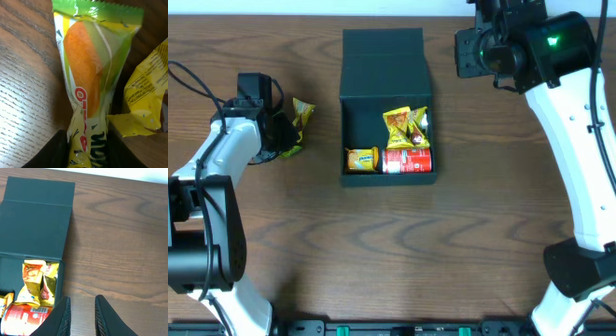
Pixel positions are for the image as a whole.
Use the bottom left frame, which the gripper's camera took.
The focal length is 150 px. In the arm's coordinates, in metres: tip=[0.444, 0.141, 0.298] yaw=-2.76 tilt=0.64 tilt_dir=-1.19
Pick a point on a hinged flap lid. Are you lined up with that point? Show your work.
Hinged flap lid: pixel (33, 219)
Going straight down, the gripper lands at: (80, 289)
Error right in the image ≈ -0.123 m
Error up in the image ≈ 0.176 m
Image right, in the arm's axes = (cos(yaw), sin(yaw)) = (cos(-2.76), sin(-2.76)) = (-0.928, -0.372)
Image up, in the arm's axes = (-sin(yaw), cos(yaw)) = (0.372, -0.928)
Move = error right * image right + error up * image up = -0.123 * (-0.928, -0.372) + 0.176 * (0.372, -0.928) = (0.180, -0.118) m
New position = tip + move = (0.444, 0.141) + (0.180, -0.118) = (0.624, 0.023) m
Length of the move = sqrt(0.180^2 + (-0.118)^2) = 0.215 m
Lined up (within 0.02 m)? 0.215 >= 0.02, so no
